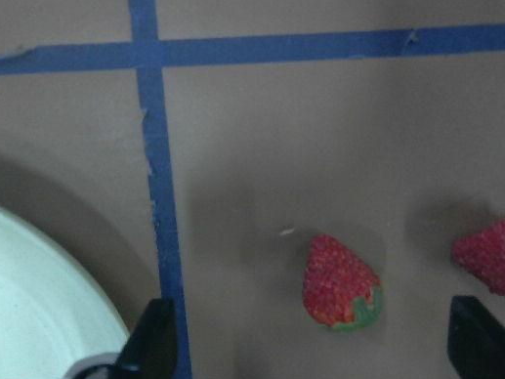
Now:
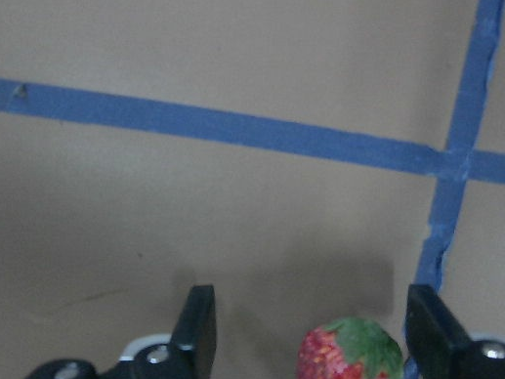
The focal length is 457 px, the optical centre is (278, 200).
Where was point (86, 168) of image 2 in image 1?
[466, 91]
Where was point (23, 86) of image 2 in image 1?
[415, 32]
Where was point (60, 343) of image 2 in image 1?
[445, 238]
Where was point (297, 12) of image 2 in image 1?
out of view
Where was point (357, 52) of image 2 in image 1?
out of view
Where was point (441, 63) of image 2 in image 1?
out of view
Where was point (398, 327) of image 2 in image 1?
out of view
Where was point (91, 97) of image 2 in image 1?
[470, 30]
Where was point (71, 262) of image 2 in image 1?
[455, 171]
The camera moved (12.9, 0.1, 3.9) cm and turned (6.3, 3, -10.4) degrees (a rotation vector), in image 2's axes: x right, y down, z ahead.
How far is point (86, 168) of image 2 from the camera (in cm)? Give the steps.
Same point in image 1: (466, 91)
Lens distortion: small
Corrected for the turn = (466, 91) rotated by (-6.3, -3, 10.4) degrees = (447, 176)
Parallax in x = 447 - 86 = 361 px
Pixels from centre = 447 - 278 = 169 px
Depth = (focal length · move right - pixels from centre · move ahead) / parallax = (457 · 12.9 - 169 · 3.9) / 361 = (5895.3 - 659.1) / 361 = 5236.2 / 361 = 14.5 cm
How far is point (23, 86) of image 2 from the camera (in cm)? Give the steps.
Same point in image 1: (415, 32)
Lens distortion: small
Corrected for the turn = (415, 32) rotated by (-6.3, -3, 10.4) degrees = (408, 113)
Parallax in x = 408 - 23 = 385 px
Pixels from centre = 408 - 278 = 130 px
Depth = (focal length · move right - pixels from centre · move ahead) / parallax = (457 · 12.9 - 130 · 3.9) / 385 = (5895.3 - 507) / 385 = 5388.3 / 385 = 14.0 cm
